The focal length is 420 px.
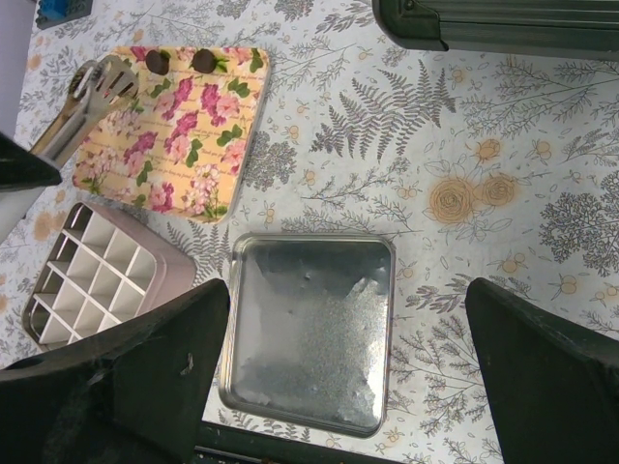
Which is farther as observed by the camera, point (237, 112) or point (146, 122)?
point (146, 122)

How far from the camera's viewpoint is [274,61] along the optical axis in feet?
1.645

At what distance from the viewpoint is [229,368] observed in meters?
0.462

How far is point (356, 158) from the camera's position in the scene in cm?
42.7

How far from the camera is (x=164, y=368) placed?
0.102 m

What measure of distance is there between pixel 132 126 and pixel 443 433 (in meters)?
0.541

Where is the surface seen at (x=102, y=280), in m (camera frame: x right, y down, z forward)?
(-0.242, 0.058, 0.513)

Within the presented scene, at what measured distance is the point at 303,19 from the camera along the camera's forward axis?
1.610 ft

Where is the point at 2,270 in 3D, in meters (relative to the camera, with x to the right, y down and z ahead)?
(-0.483, 0.061, 0.704)

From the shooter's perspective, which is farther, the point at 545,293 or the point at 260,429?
the point at 260,429

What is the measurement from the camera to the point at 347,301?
0.406 meters

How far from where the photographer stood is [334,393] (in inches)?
15.68

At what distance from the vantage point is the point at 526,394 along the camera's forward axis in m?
0.094

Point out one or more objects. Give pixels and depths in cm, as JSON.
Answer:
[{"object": "floral tray", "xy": [177, 145], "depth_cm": 54.9}, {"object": "silver tin", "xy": [309, 328], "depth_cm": 42.2}, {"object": "pink gridded box", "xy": [167, 266], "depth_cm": 46.8}]

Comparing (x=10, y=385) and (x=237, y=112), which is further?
(x=237, y=112)

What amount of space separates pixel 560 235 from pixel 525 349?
0.278m

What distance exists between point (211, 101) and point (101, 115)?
0.430ft

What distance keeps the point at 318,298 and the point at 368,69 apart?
0.244 metres
